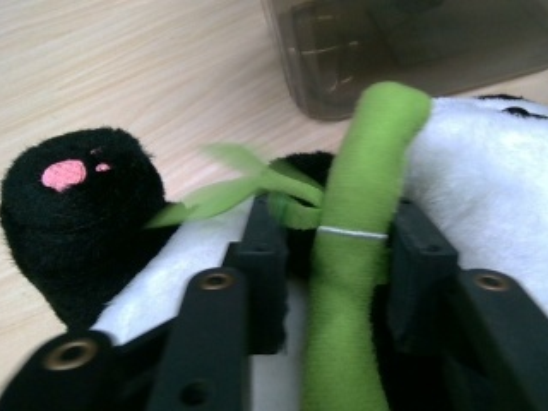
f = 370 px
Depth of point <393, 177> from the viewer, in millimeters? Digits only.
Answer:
107
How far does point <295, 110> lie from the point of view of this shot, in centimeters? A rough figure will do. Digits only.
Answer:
25
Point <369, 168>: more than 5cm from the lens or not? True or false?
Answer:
True.
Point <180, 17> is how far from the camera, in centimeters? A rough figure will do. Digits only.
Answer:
31
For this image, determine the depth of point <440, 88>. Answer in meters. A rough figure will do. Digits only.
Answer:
0.23
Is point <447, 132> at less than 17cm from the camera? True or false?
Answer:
True.
